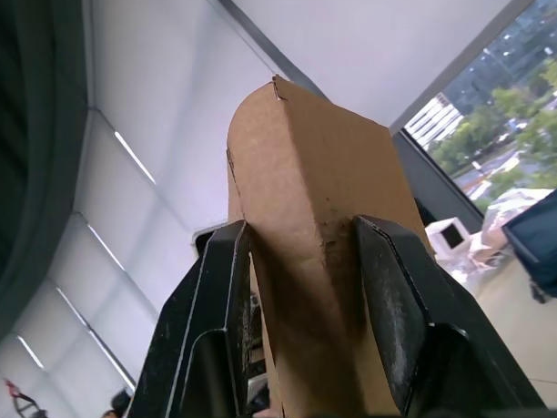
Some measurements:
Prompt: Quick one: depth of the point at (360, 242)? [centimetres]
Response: 9.1

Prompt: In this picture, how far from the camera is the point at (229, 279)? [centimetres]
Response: 6.8

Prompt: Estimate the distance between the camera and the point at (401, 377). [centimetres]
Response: 6.7

